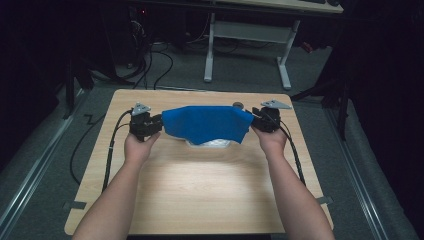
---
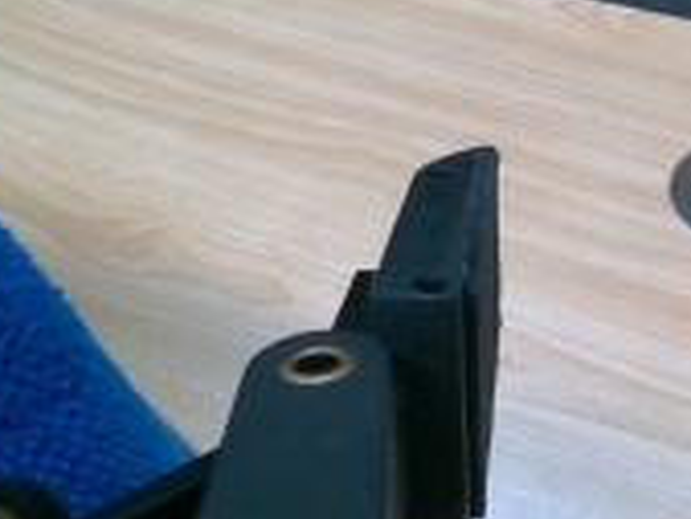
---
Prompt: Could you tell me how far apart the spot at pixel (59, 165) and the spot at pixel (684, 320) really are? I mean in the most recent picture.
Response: 22.3 centimeters.

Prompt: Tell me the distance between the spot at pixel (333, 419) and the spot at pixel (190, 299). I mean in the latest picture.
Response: 22.0 centimeters.

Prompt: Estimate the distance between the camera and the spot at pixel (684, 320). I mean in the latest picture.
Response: 23.7 centimeters.

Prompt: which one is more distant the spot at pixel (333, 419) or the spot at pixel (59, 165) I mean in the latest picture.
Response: The spot at pixel (59, 165).

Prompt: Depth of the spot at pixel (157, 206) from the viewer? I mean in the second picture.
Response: 31.4 centimeters.

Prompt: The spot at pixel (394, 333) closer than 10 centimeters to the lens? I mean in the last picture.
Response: Yes.

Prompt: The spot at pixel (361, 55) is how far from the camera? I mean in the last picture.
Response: 35.1 centimeters.

